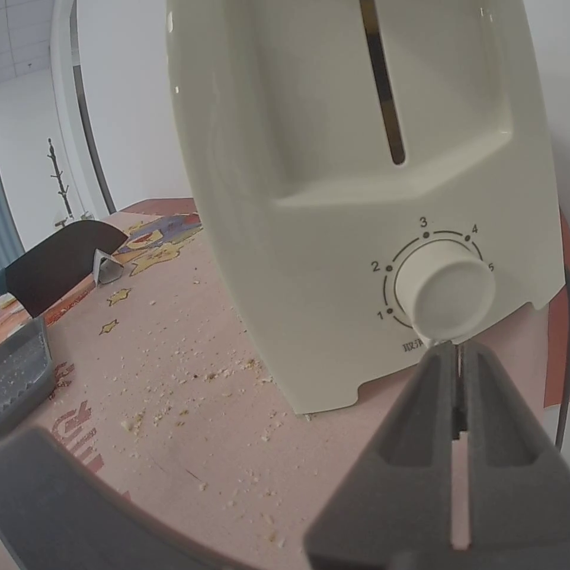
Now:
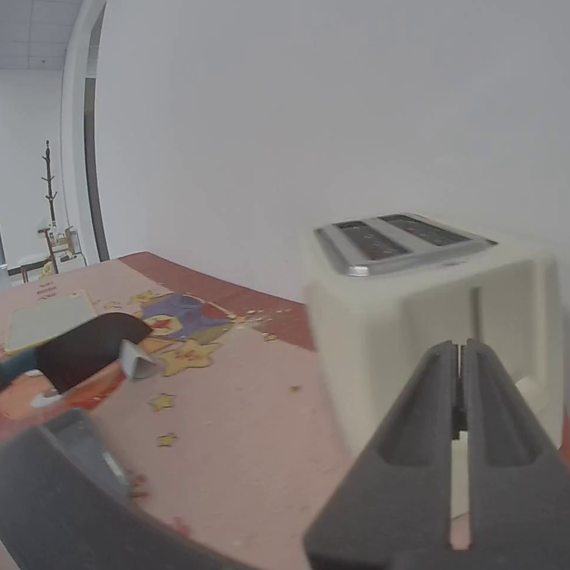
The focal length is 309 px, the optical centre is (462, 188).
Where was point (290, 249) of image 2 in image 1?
hidden
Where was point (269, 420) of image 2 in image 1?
[216, 289]
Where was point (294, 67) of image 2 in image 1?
out of view
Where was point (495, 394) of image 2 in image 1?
on the gripper
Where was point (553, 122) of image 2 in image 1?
out of view
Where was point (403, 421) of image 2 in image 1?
on the gripper
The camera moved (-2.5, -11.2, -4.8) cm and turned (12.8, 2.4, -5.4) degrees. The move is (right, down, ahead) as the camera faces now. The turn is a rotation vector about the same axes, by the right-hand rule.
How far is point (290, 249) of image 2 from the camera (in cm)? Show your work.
Match in image 1: hidden, so can't triangulate
Estimated depth ≈ 43.8 cm
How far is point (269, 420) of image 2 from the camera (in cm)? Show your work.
Match in image 1: (216, 289)
Lens distortion: too large to triangulate
Estimated depth ≈ 20.5 cm
